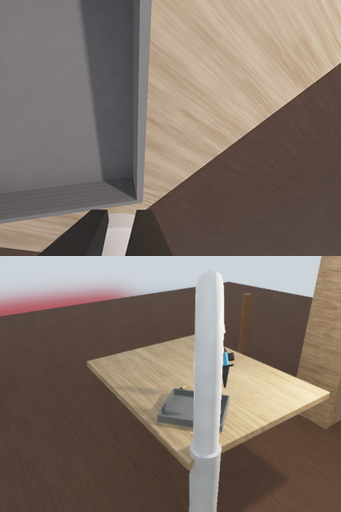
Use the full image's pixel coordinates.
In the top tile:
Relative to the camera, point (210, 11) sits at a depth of 161 mm.
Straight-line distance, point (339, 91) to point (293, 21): 1226 mm.
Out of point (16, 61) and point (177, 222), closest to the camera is point (16, 61).
